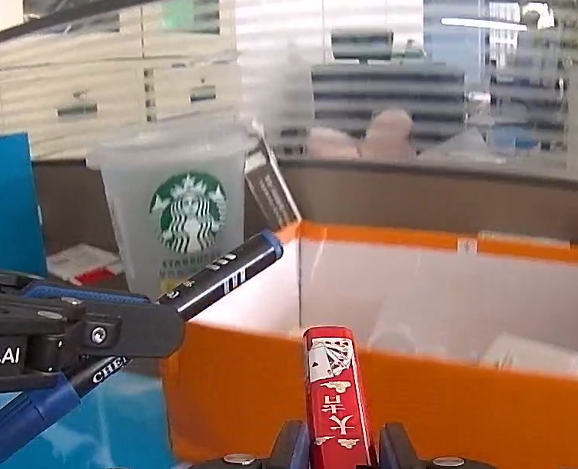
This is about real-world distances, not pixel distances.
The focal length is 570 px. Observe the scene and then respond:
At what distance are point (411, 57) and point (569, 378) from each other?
40.9 cm

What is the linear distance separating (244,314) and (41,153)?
59.8 cm

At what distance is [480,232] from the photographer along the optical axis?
55.1 cm

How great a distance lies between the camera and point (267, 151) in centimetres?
53.6

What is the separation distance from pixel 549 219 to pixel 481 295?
0.153 meters

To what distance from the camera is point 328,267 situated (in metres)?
0.471

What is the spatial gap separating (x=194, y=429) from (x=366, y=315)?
0.196 metres

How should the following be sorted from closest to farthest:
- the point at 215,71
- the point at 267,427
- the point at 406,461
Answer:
the point at 406,461 < the point at 267,427 < the point at 215,71

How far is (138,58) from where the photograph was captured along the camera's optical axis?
27.67 inches

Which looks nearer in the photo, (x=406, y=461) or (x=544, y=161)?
(x=406, y=461)

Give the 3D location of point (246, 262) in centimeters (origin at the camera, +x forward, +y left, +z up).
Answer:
(23.4, 1.7, -1.1)

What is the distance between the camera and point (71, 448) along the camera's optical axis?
0.356 m

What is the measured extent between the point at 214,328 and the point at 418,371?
4.26 inches

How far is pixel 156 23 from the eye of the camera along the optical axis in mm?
675

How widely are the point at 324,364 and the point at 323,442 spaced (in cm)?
3.3

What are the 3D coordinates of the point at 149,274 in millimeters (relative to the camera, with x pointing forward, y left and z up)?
(518, 128, -35)

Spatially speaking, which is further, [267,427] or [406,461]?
[267,427]

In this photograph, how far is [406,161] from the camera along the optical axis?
1.888 feet

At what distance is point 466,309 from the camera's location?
1.407 ft

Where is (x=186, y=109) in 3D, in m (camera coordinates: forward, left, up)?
(0.689, 0.127, 0.155)

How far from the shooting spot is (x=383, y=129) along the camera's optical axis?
0.582m

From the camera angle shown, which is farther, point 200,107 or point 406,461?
point 200,107

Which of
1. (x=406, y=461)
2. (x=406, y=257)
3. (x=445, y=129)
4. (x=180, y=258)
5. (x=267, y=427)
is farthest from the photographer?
(x=445, y=129)
